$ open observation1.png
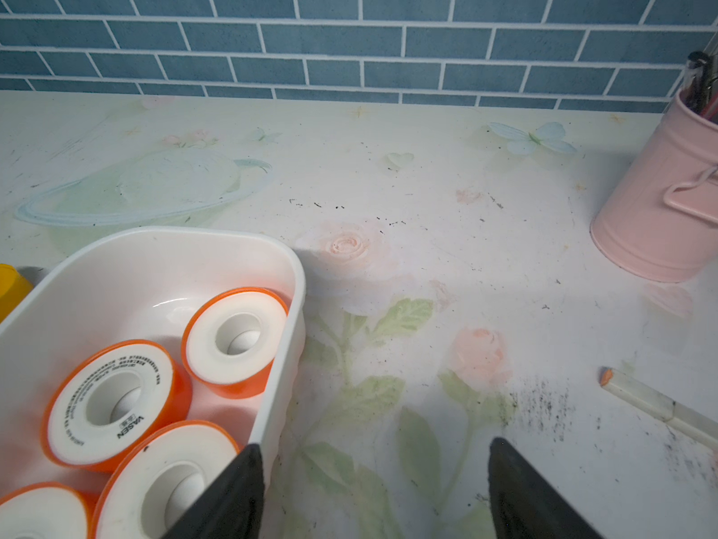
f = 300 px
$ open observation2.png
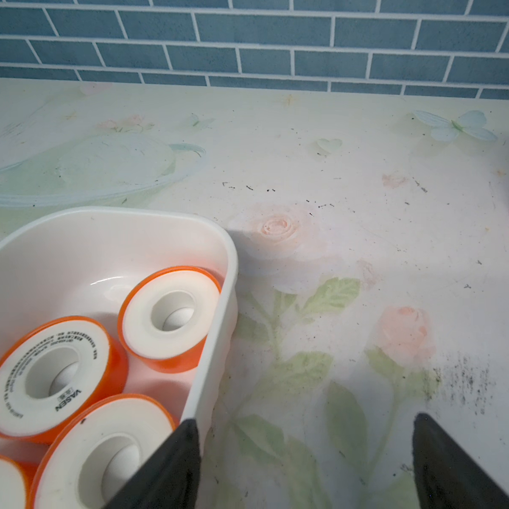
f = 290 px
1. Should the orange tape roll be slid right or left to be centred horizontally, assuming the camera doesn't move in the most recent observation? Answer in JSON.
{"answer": "right"}
